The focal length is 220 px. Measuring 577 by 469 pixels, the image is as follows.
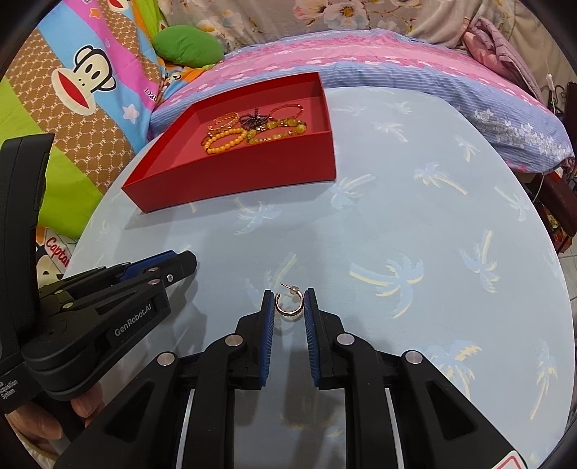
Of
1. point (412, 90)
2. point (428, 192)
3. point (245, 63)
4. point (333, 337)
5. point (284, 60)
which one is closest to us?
point (333, 337)

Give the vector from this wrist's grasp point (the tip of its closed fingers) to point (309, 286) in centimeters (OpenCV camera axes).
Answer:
(1.2, -0.7, 1.8)

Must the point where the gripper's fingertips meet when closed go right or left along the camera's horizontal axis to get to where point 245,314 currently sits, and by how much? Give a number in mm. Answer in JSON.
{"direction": "left", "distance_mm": 31}

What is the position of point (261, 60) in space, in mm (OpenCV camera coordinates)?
(-87, -569, 522)

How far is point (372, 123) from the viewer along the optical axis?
0.241 metres

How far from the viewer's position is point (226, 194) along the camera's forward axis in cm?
21.9

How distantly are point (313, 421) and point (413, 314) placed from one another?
89 mm

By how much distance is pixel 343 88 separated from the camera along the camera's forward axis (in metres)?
0.334

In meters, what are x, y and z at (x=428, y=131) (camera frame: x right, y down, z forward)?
(0.175, -0.141, 0.216)

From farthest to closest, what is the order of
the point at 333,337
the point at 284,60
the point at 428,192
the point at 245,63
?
1. the point at 245,63
2. the point at 284,60
3. the point at 428,192
4. the point at 333,337

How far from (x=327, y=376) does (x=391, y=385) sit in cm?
2.4

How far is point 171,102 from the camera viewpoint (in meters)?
0.474

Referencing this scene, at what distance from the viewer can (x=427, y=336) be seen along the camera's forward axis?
109 millimetres

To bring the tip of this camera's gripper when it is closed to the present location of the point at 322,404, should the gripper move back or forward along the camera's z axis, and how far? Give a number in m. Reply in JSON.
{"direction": "back", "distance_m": 0.026}

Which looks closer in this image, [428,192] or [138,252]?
[428,192]

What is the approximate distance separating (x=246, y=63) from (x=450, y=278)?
789 mm

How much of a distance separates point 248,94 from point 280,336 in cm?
38.0

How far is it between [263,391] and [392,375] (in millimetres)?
85

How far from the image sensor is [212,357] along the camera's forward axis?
67 millimetres

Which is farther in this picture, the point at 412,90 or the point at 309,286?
the point at 412,90

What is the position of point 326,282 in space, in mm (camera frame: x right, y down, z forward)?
(25, 26, 146)

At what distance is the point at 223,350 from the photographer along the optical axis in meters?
0.071

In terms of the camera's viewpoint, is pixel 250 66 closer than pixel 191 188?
No

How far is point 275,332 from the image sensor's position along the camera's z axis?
0.442 ft

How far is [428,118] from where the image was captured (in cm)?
23.3

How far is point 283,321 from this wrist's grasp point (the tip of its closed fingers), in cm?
1.7

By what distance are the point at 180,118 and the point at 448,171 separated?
0.398 meters
